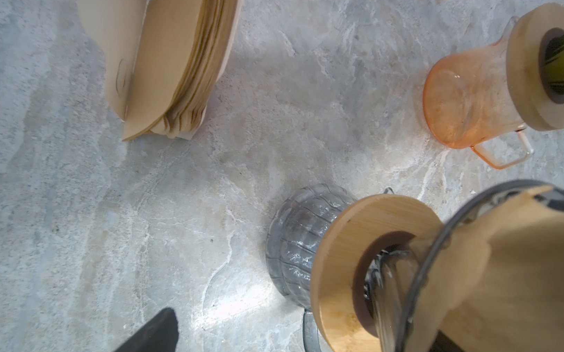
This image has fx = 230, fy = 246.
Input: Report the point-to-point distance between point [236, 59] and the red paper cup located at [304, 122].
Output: No red paper cup in view, so I can't say.
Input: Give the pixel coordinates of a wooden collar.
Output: [338, 247]
